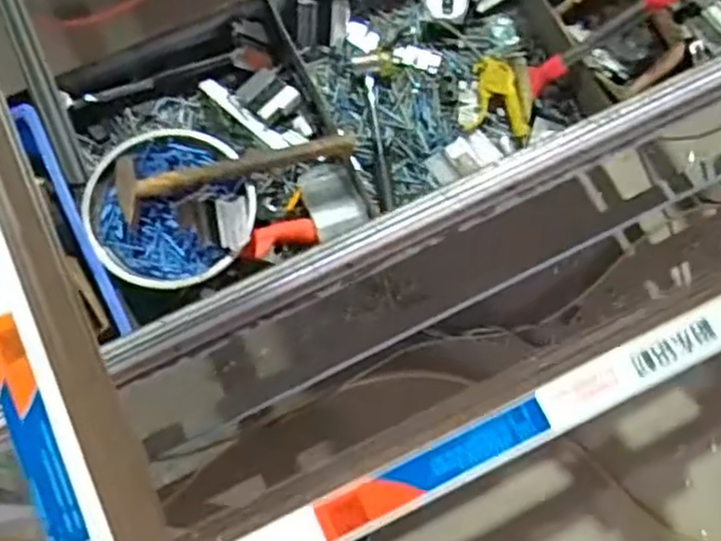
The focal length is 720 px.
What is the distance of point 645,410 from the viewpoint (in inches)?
55.51

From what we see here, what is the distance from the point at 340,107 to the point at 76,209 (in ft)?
1.267

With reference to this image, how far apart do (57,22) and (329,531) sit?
158.5 centimetres

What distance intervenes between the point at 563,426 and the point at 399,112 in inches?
26.75

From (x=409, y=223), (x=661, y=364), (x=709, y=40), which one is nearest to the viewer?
(x=661, y=364)

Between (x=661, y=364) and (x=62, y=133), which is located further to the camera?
(x=62, y=133)

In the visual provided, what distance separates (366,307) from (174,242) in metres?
0.578

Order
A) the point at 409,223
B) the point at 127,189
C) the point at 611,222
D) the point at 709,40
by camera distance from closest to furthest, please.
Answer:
the point at 409,223
the point at 127,189
the point at 709,40
the point at 611,222

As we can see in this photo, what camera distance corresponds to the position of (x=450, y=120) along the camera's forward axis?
1.045m

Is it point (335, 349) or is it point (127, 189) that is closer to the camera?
point (127, 189)

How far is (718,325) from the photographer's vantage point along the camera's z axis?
1.540ft

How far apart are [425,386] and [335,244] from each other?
2.259ft

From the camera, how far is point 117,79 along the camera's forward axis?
102.4cm

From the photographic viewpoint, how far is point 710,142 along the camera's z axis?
4.749 feet

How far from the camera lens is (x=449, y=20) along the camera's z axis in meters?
1.073

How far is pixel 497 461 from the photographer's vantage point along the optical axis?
44.8cm

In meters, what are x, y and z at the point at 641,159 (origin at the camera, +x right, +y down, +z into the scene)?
(0.601, -0.239, 1.522)

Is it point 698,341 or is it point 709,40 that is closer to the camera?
point 698,341

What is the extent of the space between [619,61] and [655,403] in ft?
2.354

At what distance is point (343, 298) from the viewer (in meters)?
1.451

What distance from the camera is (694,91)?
2.665 feet

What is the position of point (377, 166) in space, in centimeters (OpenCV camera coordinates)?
(2.4, -14.5, 101.1)

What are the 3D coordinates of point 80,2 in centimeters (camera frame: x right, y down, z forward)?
(-64.1, -61.6, 170.3)
